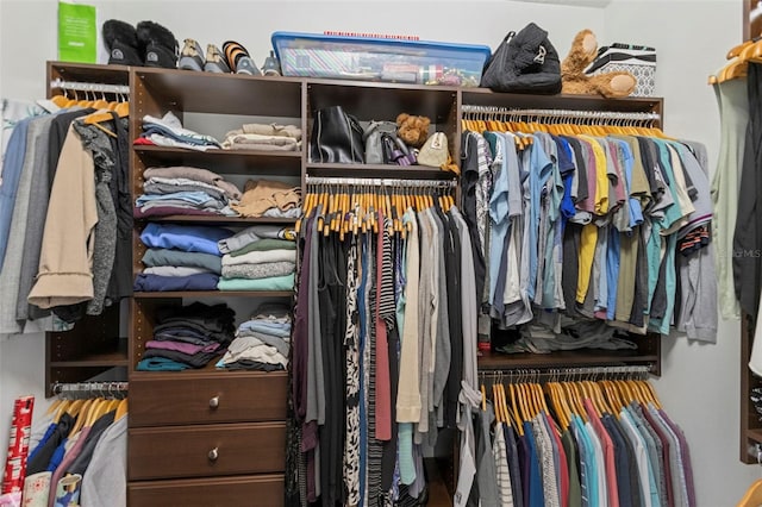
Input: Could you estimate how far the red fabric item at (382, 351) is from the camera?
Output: The depth is 137.2 centimeters.
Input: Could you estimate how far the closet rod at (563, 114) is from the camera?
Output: The depth is 164.0 centimeters.
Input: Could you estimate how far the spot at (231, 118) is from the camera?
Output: The depth is 180.6 centimeters.
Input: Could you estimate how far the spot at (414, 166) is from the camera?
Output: The depth is 154.2 centimeters.
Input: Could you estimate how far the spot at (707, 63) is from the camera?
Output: The depth is 144.6 centimeters.
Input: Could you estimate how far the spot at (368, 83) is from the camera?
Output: The depth is 150.2 centimeters.
